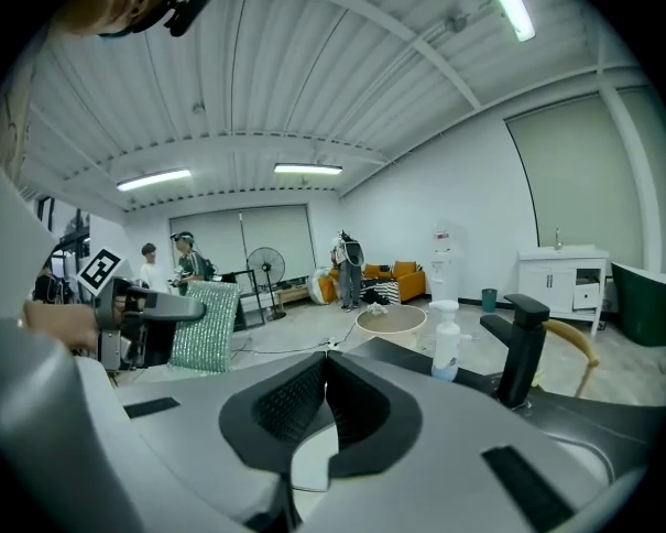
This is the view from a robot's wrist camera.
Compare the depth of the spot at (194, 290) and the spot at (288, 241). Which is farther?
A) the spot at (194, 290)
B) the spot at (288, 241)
B) the spot at (288, 241)
